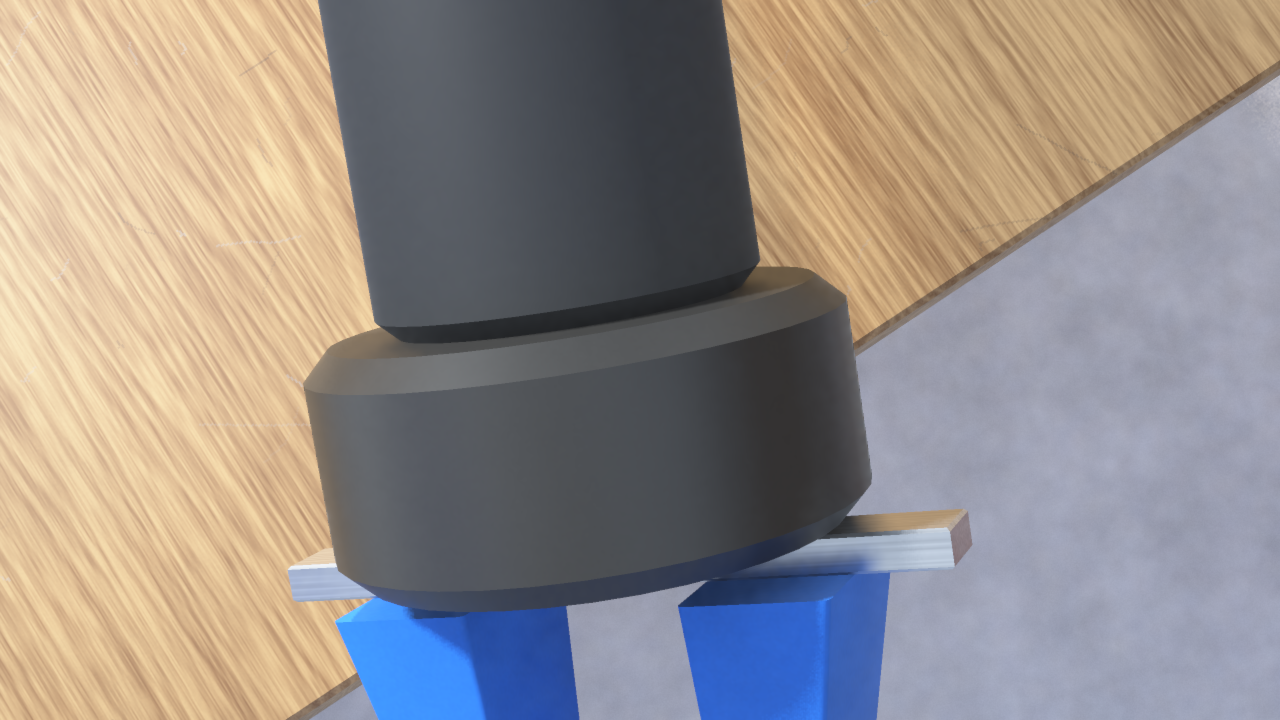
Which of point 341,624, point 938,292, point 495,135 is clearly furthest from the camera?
point 938,292

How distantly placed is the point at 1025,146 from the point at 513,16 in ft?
1.218

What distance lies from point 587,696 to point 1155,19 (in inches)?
31.09

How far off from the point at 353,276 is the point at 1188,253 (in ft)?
2.878

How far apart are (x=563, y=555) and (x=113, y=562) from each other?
0.364m

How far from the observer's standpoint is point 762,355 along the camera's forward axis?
10.01 inches

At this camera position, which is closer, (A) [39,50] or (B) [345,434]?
(B) [345,434]

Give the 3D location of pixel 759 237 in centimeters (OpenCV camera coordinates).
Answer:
(3.7, -3.8, 59.2)

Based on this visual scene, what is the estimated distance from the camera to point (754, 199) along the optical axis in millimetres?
594

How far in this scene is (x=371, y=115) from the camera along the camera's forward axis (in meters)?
0.262

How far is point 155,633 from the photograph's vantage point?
22.66 inches

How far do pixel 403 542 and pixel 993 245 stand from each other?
367mm

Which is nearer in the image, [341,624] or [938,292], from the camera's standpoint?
[341,624]

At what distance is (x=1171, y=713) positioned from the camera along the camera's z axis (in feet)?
4.211

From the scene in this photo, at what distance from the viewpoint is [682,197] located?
261mm

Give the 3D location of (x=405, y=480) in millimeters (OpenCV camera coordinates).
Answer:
(-31, 16, 255)

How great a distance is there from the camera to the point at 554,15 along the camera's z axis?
251 mm

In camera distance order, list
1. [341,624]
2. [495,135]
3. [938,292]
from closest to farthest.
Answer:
[495,135] → [341,624] → [938,292]

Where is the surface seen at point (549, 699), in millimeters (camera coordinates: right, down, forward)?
(-14, 54, 304)

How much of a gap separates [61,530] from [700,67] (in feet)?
1.238

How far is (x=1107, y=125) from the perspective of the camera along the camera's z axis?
0.596 meters

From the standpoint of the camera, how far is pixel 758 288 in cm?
27.3

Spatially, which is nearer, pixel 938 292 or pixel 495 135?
pixel 495 135
